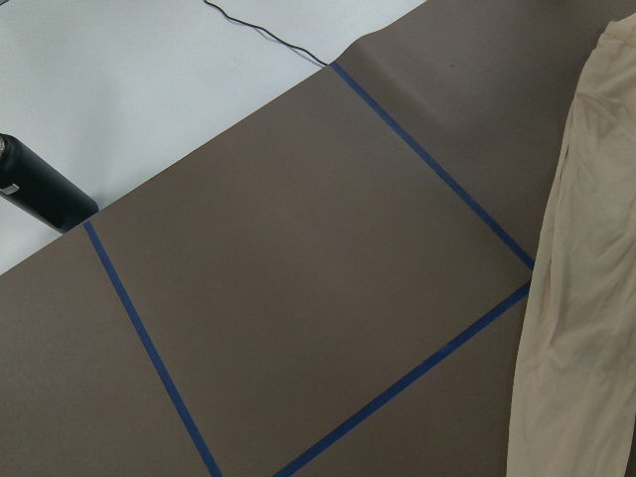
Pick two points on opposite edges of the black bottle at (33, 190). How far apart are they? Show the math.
Real size: about 6.7 cm
Endpoints: (21, 206), (52, 168)
Apparent size = sqrt((52 - 21)^2 + (206 - 168)^2) = 49 px
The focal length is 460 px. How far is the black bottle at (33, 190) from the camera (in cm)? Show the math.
Depth = focal length * real size / apparent size = 460 * 6.7 / 49 = 62.9 cm
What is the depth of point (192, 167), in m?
0.620
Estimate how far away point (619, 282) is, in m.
0.489
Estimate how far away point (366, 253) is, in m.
0.540
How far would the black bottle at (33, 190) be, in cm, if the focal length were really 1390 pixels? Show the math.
Depth = focal length * real size / apparent size = 1390 * 6.7 / 49 = 190.1 cm
